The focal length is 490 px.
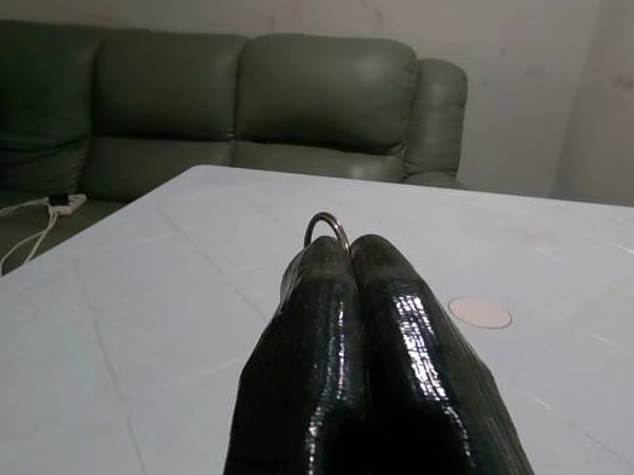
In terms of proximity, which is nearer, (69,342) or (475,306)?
(69,342)

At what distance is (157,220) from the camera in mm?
534

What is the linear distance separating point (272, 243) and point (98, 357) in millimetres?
225

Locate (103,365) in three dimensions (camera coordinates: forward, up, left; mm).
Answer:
(289, -76, 127)

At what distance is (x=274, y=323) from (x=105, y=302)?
1.074 ft

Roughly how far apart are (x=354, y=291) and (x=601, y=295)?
44.1cm

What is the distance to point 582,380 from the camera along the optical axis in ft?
1.03

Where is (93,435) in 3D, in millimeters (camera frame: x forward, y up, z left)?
(237, -96, 109)

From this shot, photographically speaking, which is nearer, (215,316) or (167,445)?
(167,445)

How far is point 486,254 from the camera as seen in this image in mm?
505

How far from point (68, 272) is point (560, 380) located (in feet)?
1.22

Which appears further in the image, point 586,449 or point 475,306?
point 475,306

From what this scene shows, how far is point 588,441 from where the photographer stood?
0.26 m

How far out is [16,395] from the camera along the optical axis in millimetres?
259

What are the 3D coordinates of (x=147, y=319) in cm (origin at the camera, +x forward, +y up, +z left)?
(34.0, -5.7, 11.8)

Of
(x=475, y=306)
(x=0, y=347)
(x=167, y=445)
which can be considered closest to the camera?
(x=167, y=445)

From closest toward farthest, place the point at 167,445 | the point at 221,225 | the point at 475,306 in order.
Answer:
the point at 167,445, the point at 475,306, the point at 221,225

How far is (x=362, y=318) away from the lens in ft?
0.23

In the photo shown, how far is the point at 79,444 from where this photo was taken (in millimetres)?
231

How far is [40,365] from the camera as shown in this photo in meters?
0.28

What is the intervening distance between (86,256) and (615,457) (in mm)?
409

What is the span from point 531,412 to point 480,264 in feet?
0.70

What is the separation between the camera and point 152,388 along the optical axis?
0.27 meters
